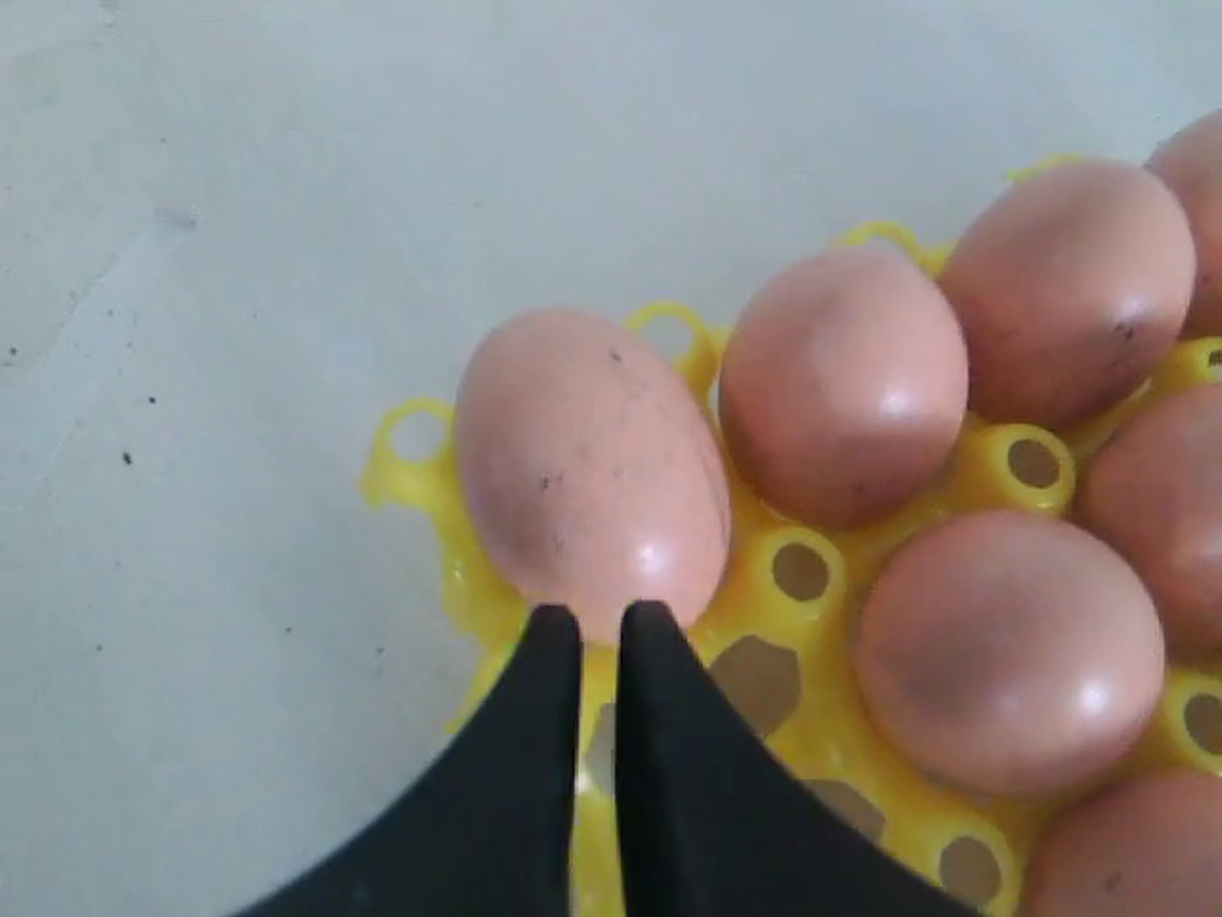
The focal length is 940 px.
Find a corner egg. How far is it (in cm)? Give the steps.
Pixel: (594, 469)
Opposite edges: (466, 506), (713, 440)
Size in pixels = sqrt((713 - 466)^2 + (506 - 440)^2) = 256 px
Actual size ≈ 4.3 cm
Distance = focal length * actual size / size in pixels = 940 * 4.3 / 256 = 15.8 cm
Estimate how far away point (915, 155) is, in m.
0.27
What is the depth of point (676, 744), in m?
0.09
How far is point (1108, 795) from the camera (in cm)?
13.4
